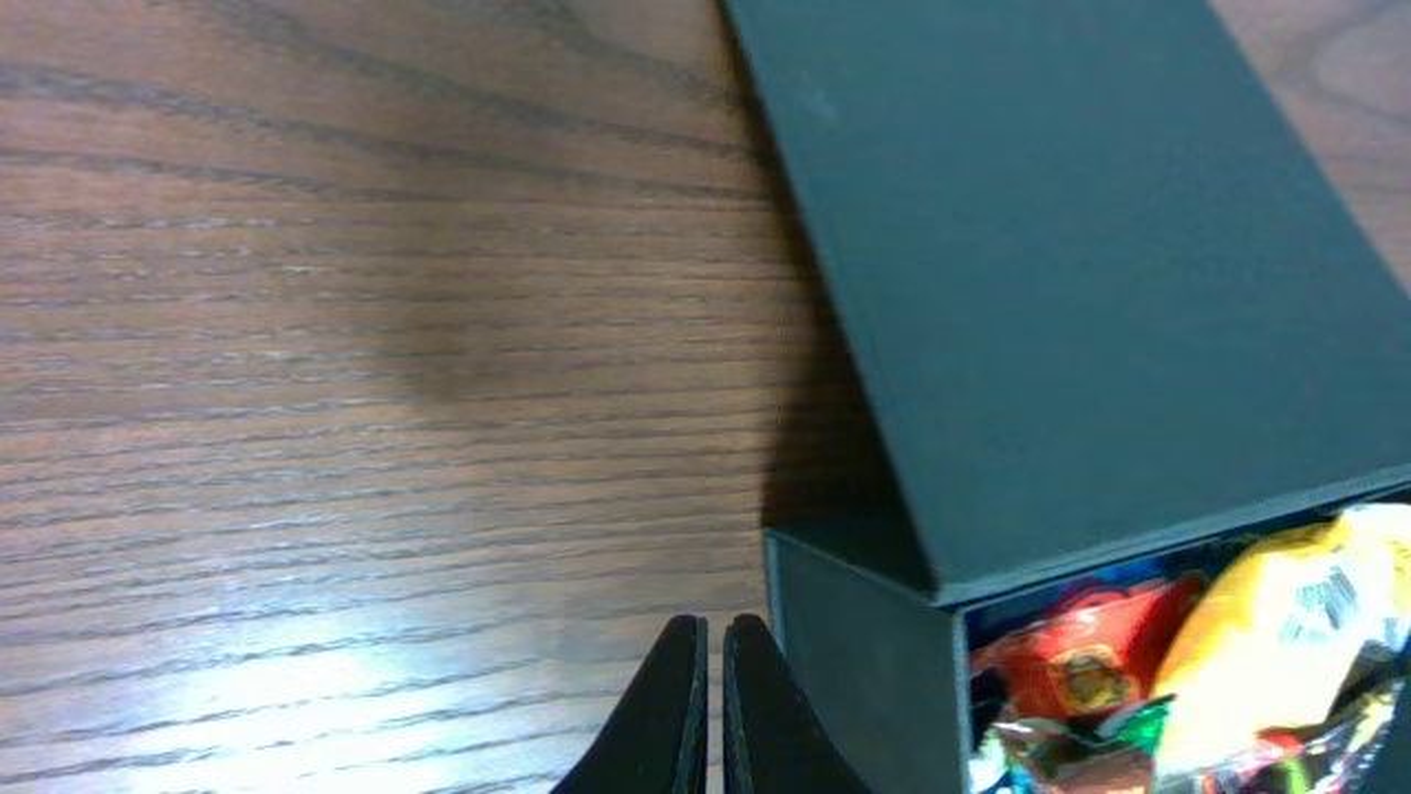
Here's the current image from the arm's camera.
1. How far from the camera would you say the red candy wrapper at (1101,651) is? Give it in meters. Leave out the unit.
0.195
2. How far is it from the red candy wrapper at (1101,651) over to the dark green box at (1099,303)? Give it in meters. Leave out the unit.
0.095
